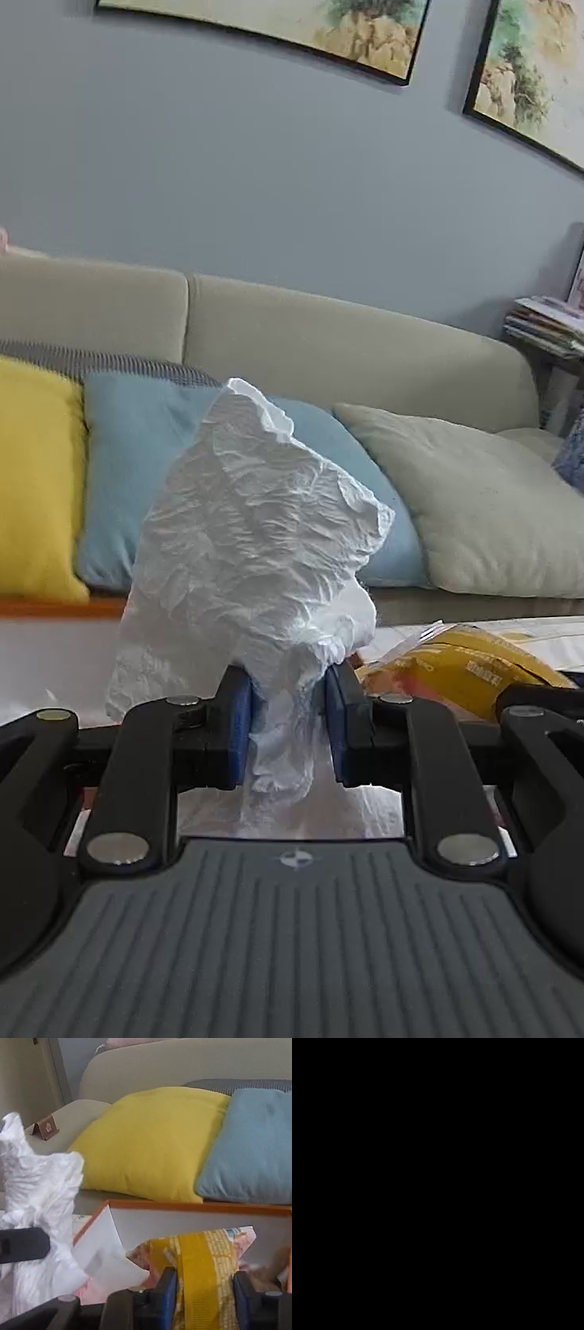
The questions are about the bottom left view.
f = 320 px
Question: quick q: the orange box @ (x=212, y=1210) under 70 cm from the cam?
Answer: Yes.

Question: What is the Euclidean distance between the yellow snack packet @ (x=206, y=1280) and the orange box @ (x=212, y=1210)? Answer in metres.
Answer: 0.328 m.

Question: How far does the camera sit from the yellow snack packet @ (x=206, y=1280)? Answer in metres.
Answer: 0.123 m.

